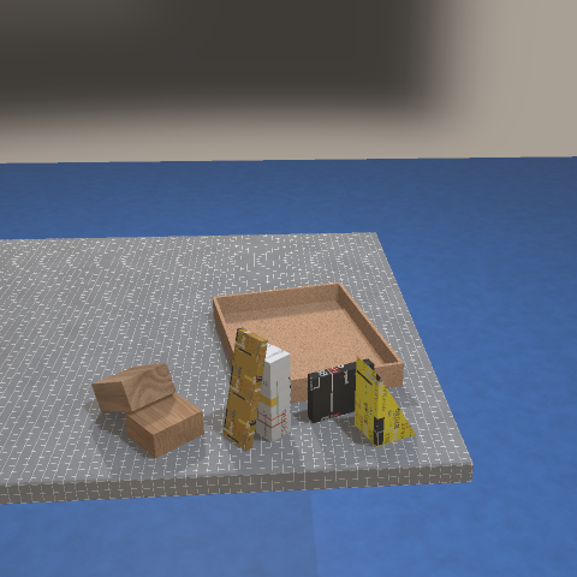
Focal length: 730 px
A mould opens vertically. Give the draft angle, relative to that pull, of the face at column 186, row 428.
0 degrees
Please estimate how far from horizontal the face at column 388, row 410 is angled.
90 degrees
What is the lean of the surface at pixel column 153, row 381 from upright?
26 degrees
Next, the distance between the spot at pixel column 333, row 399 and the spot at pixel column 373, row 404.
8 cm
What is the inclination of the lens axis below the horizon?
25 degrees
